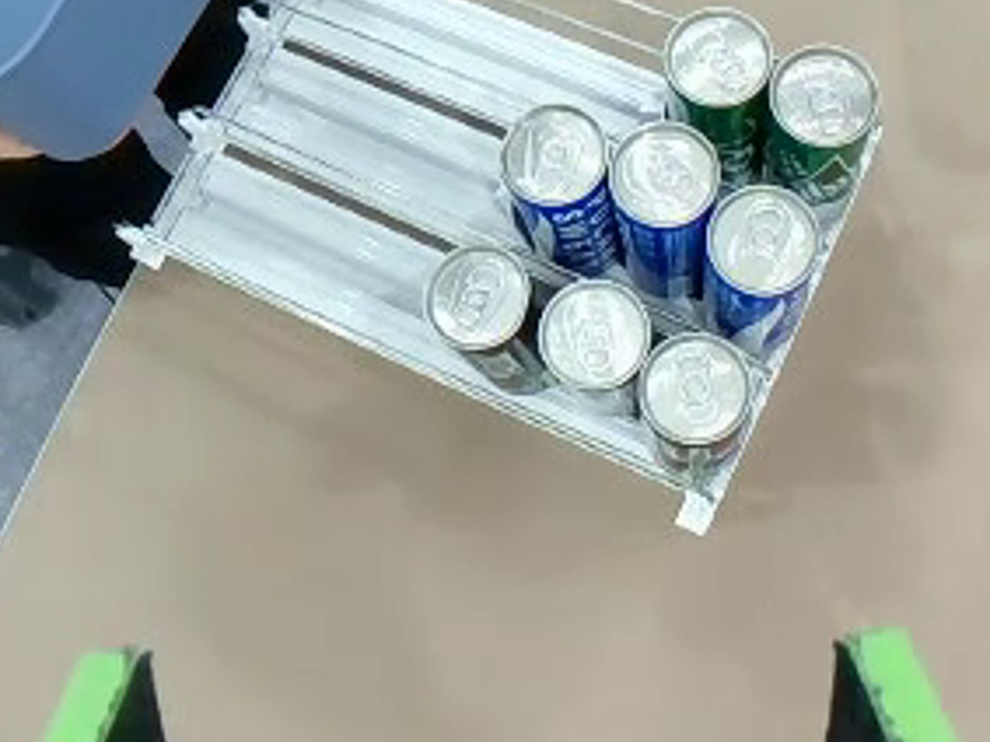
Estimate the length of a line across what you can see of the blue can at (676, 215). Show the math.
Actual size ≈ 4.1 cm
Opposite edges: (617, 215), (708, 215)
Size in pixels = 708 − 617 = 91 px
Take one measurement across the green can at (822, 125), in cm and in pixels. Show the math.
Actual size ≈ 4.8 cm
Opposite edges: (772, 122), (873, 129)
Size in pixels = √((873 − 772)² + (129 − 122)²) = 101 px
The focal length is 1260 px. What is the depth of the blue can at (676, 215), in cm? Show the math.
Distance from the camera = focal length × actual size ÷ size in pixels = 1260 × 4.1 ÷ 91 = 56.8 cm
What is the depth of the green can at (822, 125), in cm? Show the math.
Distance from the camera = focal length × actual size ÷ size in pixels = 1260 × 4.8 ÷ 101 = 59.9 cm
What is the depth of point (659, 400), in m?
0.563
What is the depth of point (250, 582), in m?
0.696
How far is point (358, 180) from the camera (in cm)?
74.3
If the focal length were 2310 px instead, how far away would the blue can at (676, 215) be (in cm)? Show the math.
Distance from the camera = focal length × actual size ÷ size in pixels = 2310 × 4.1 ÷ 91 = 104.1 cm
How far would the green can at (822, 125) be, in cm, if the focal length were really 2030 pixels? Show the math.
Distance from the camera = focal length × actual size ÷ size in pixels = 2030 × 4.8 ÷ 101 = 96.5 cm
